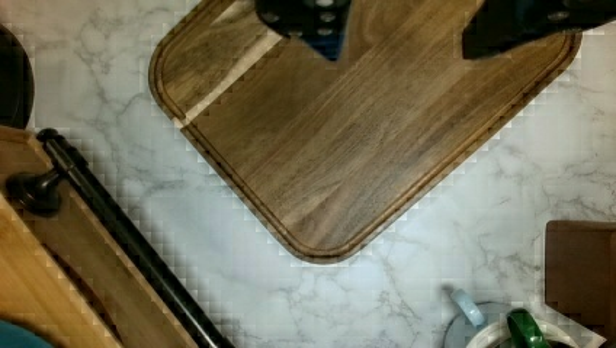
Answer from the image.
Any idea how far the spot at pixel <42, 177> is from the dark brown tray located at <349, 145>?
~0.290m

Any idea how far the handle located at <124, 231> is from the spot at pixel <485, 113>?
~0.368m

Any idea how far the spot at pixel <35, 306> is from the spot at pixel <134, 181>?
~0.168m

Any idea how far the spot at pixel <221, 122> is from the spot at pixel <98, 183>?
~0.135m

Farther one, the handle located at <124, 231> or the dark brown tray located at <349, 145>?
The dark brown tray

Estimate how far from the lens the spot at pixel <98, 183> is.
~0.415m

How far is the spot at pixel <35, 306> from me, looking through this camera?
~0.363m

